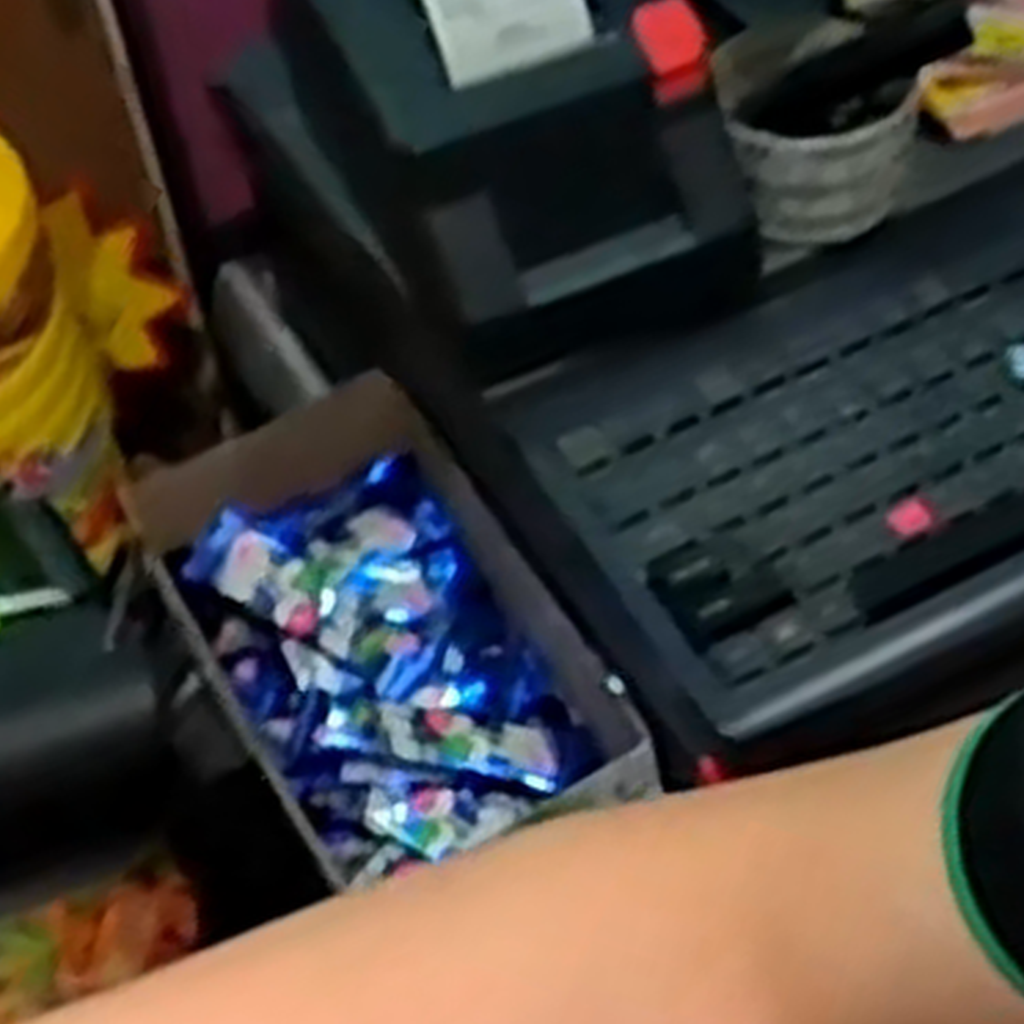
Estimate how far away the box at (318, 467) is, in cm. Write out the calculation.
Endpoints: (348, 381), (606, 809)
Real size ≈ 19.8 cm
Size in pixels = √((606 - 348)² + (809 - 381)²) = 500 px
Focal length ≈ 1930 px
Depth = focal length · real size / size in pixels = 1930 · 19.8 / 500 = 76.4 cm
